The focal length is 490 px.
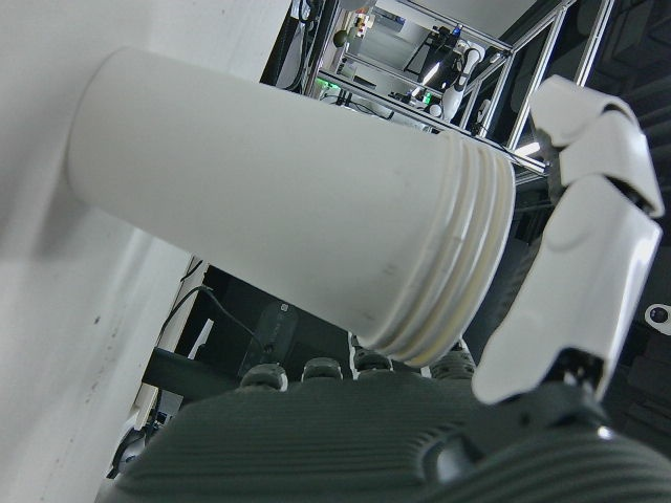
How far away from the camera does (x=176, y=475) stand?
0.242ft

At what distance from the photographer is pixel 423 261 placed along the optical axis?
0.123 m

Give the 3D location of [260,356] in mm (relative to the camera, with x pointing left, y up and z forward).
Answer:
(88, -118, 563)

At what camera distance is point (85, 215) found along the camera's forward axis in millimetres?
166

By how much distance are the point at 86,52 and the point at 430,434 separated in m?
0.126

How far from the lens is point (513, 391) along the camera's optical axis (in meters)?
0.073

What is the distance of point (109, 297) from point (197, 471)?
17.1 cm

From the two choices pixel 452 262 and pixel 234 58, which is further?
pixel 234 58

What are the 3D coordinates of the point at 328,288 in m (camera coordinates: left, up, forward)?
(0.002, -0.009, 0.133)

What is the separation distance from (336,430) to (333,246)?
2.21 inches

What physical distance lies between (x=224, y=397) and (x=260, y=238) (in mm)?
52

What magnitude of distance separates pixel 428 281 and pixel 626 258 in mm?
56

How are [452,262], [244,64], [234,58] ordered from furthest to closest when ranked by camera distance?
1. [244,64]
2. [234,58]
3. [452,262]

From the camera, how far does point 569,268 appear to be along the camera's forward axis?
0.247 ft

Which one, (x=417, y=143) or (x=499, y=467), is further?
(x=417, y=143)

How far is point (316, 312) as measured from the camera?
5.78 inches

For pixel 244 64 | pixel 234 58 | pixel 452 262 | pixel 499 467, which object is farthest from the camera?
pixel 244 64

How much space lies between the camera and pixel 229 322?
57.0cm

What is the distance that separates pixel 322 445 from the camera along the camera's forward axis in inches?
3.01

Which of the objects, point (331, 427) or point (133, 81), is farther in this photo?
point (133, 81)

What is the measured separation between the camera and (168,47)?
0.180 meters

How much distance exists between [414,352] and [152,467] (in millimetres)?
79

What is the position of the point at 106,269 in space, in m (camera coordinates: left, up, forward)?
(0.097, -0.006, 0.205)
